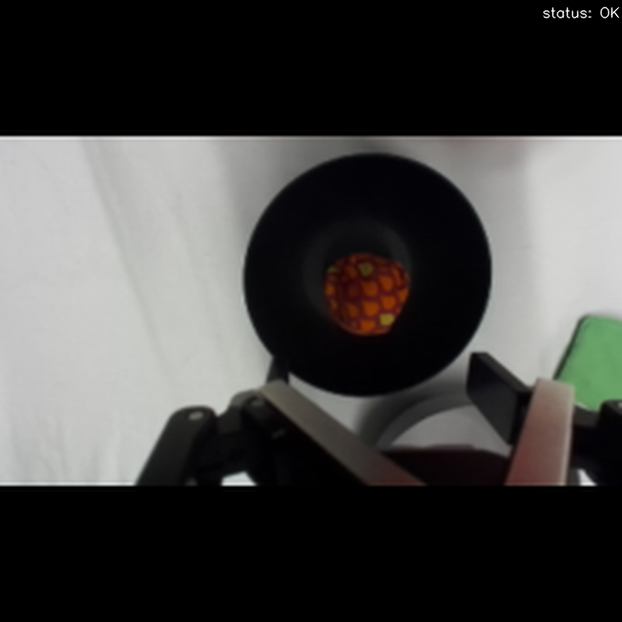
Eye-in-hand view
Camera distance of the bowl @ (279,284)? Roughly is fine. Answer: around 279 millimeters
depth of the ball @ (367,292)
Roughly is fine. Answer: around 282 millimeters
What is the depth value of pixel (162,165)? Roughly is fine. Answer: around 283 millimeters
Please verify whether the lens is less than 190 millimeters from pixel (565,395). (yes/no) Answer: yes
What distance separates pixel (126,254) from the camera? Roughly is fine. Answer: around 300 millimeters
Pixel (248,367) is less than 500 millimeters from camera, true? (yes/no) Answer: yes
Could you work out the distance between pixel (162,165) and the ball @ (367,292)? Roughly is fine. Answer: around 204 millimeters
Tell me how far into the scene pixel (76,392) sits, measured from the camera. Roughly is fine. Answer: around 331 millimeters
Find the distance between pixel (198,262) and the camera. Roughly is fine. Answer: around 300 millimeters
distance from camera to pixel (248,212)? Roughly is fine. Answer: around 289 millimeters
